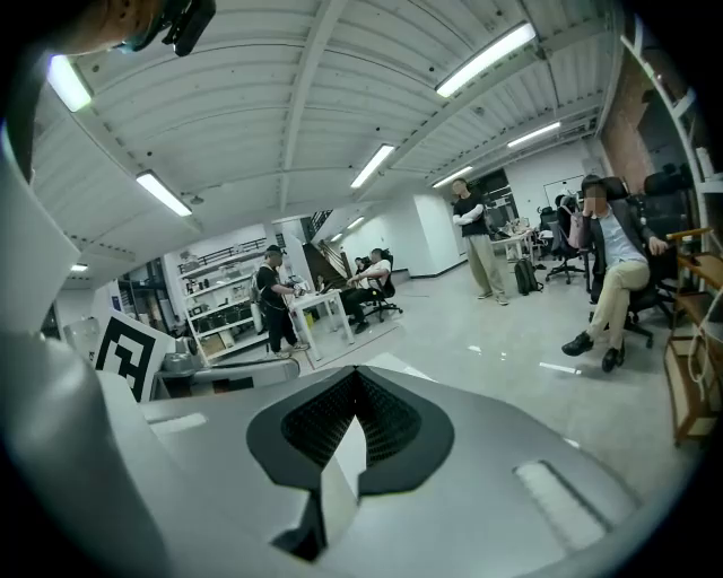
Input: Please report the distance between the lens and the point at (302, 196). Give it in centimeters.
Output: Maybe 359.6 centimeters.
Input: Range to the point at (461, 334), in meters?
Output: 1.606 meters.
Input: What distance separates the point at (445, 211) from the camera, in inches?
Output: The depth is 182.8 inches.
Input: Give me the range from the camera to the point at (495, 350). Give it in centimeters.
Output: It's 117.4 centimeters away.
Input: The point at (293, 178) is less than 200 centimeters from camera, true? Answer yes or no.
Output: no
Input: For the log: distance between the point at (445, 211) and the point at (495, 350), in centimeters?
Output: Around 468.7 centimeters.
